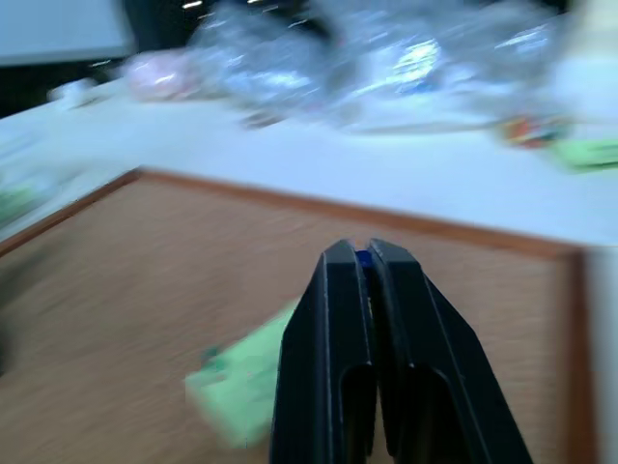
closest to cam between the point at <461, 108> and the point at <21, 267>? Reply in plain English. That would be the point at <21, 267>.
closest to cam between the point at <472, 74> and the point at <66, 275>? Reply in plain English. That would be the point at <66, 275>.
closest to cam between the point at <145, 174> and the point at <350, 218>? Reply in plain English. That would be the point at <350, 218>.
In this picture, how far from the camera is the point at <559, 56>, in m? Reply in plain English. About 0.378 m.
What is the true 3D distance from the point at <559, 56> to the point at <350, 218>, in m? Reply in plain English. roughly 0.292 m
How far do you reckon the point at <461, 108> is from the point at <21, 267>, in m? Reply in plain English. Close to 0.426 m.
